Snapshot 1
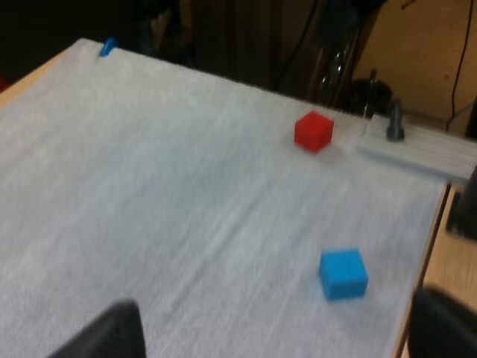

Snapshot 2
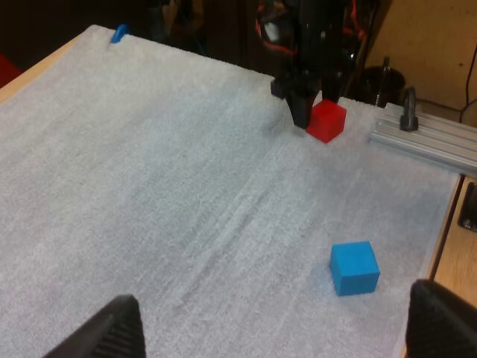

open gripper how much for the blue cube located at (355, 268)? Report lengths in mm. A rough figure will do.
47

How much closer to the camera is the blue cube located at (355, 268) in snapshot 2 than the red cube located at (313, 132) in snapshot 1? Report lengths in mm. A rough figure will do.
128

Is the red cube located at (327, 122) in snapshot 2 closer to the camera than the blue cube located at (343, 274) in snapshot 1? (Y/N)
N

